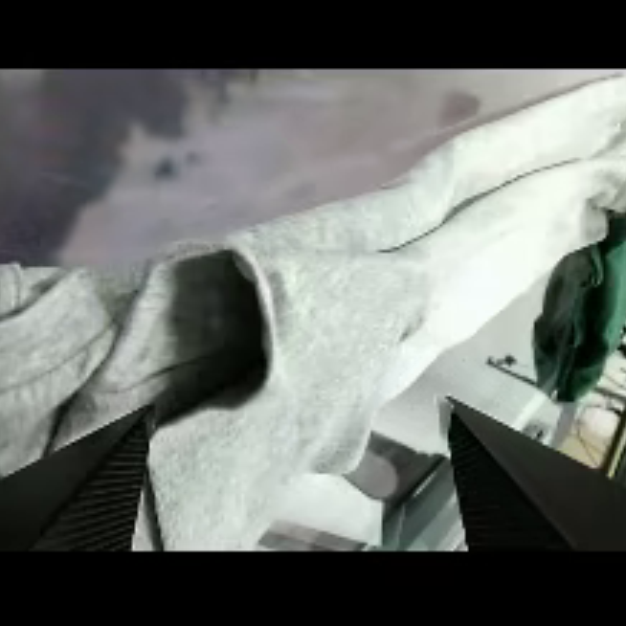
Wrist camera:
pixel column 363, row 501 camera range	465 millimetres
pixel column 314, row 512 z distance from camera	393 millimetres
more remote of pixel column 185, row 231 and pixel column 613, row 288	pixel column 613, row 288
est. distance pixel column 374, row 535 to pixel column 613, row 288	474 millimetres
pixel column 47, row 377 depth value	198 millimetres
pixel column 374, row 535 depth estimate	524 millimetres
